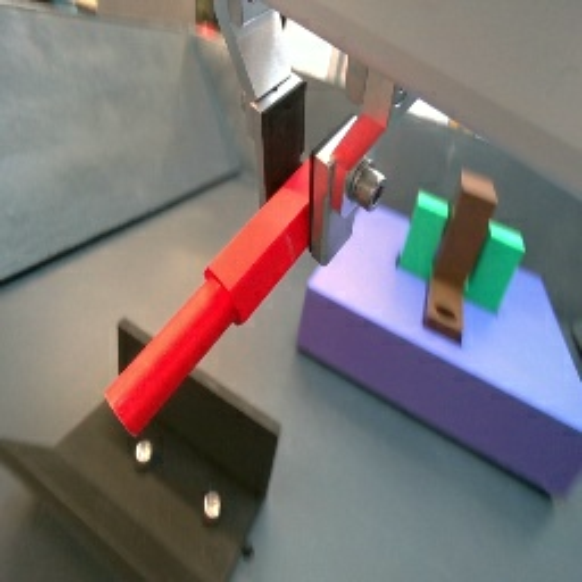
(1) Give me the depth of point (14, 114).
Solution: The z-distance from the camera to point (14, 114) is 14 in.
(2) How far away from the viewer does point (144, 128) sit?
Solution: Point (144, 128) appears at a camera distance of 19 in.
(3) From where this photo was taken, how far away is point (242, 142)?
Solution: The distance between the camera and point (242, 142) comes out to 25 in.
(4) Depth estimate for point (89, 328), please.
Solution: The camera sees point (89, 328) at a depth of 12 in.
